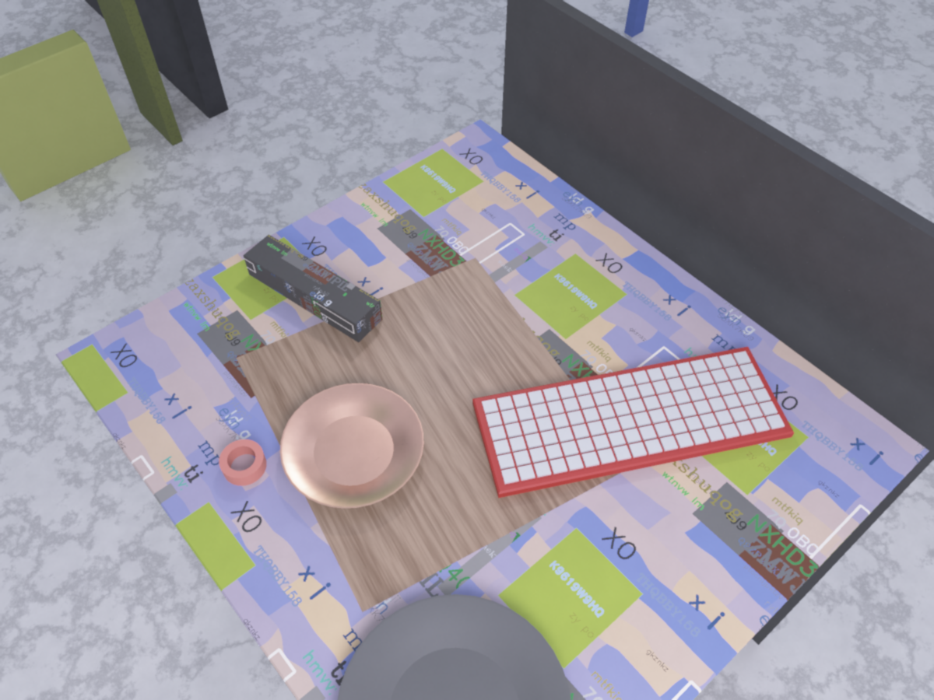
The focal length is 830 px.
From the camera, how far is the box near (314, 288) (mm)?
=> 1065 mm
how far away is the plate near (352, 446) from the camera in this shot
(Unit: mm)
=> 969 mm
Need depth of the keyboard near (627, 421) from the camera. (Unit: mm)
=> 975 mm
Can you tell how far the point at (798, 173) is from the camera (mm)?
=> 977 mm
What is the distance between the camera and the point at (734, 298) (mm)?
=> 1180 mm
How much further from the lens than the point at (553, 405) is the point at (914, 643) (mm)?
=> 695 mm
